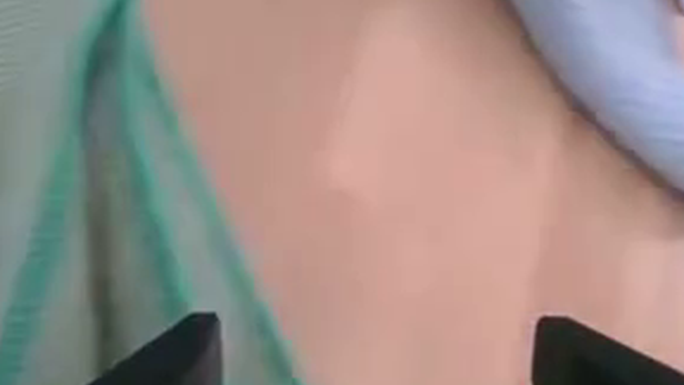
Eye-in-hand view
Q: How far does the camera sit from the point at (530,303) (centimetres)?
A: 28.9 centimetres
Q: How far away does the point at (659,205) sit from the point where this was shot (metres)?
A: 0.357 metres
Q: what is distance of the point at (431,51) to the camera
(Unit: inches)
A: 11.5 inches
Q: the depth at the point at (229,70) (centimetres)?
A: 23.5 centimetres
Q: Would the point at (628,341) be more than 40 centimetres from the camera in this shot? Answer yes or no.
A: no
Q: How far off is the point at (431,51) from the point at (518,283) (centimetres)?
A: 9.2 centimetres
